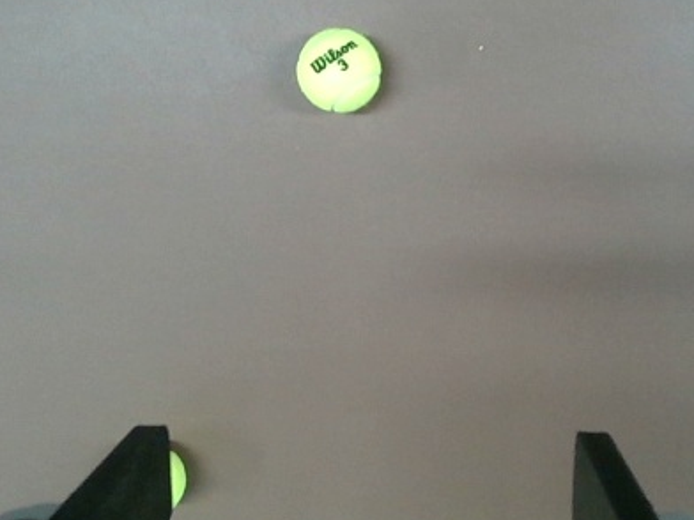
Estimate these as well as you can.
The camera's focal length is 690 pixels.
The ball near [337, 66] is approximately 6.8cm in width.
